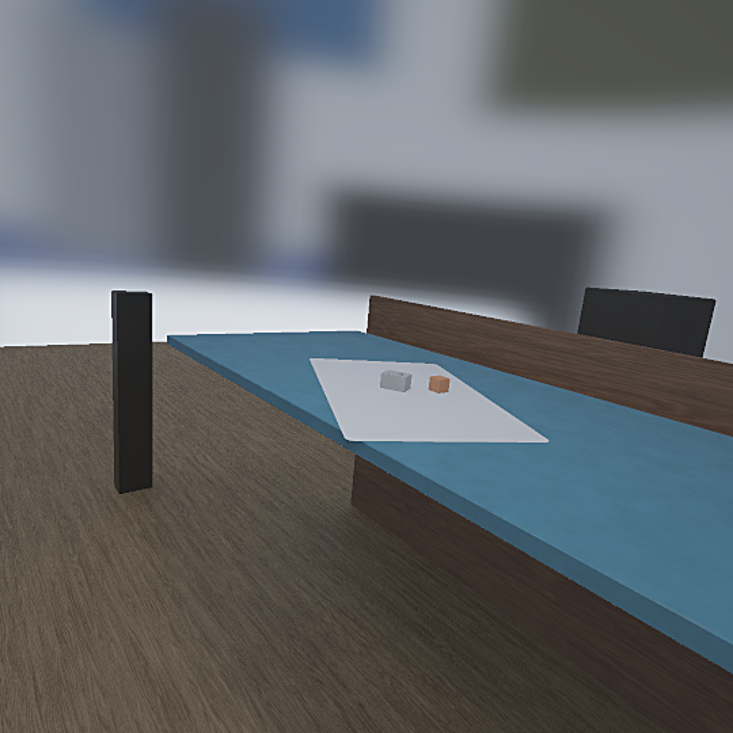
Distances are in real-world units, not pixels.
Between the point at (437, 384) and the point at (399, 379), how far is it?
about 9.2 cm
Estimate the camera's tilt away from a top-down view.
about 78 deg
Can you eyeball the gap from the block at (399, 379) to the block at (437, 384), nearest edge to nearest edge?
about 4.3 cm
